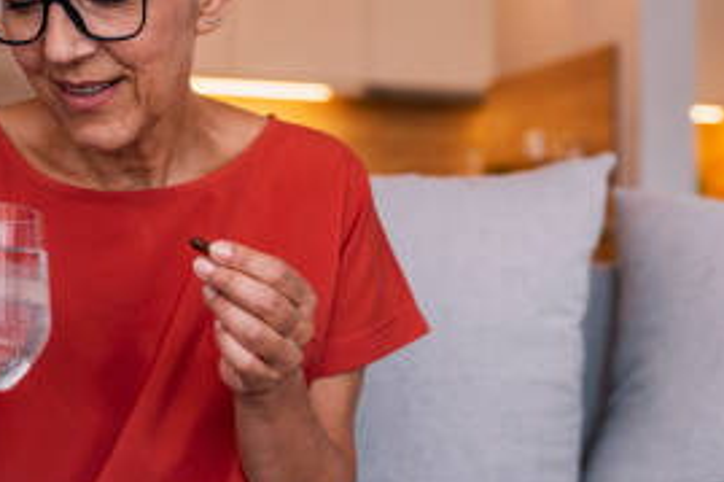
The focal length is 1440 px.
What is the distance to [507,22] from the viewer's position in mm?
5691

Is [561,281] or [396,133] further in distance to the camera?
[396,133]

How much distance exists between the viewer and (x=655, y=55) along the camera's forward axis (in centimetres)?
451

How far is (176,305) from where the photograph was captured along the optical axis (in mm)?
1238

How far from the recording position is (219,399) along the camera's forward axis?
4.09ft

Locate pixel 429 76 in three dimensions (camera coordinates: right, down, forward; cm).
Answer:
(30, -74, 641)

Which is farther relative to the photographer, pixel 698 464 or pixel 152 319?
pixel 698 464

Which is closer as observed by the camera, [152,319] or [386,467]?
[152,319]

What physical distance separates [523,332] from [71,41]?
805 mm

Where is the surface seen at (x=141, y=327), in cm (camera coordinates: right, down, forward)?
(-19, 7, 124)

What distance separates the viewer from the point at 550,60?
527cm

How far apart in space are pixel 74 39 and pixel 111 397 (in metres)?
0.31

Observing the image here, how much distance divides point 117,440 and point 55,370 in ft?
0.26

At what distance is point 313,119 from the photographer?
666 centimetres

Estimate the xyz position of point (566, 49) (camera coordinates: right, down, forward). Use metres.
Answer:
(0.74, -0.69, 5.12)

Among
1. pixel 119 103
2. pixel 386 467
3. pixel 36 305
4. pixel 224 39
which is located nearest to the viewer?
pixel 36 305

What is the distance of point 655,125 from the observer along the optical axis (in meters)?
4.48

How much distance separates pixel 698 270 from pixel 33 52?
0.99 meters

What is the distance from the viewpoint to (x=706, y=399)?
5.74ft

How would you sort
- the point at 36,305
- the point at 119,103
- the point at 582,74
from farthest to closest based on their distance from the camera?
the point at 582,74
the point at 119,103
the point at 36,305

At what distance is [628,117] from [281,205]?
3.43 meters

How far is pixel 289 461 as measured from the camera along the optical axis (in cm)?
118

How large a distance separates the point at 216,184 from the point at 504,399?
1.94 ft
